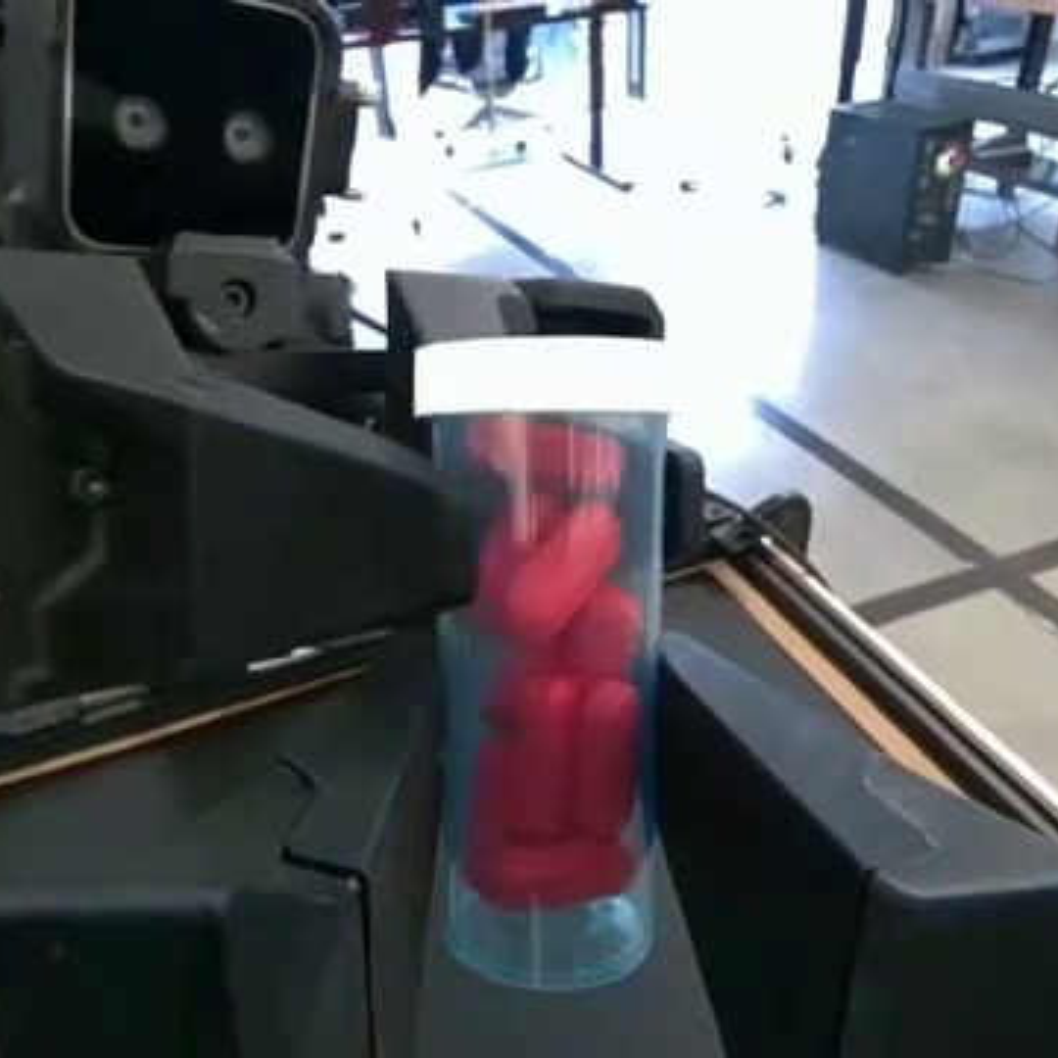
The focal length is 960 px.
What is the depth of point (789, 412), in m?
2.519
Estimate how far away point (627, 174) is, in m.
4.492
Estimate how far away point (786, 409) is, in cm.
253.6
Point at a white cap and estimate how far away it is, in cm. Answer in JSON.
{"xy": [542, 371], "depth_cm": 8.8}
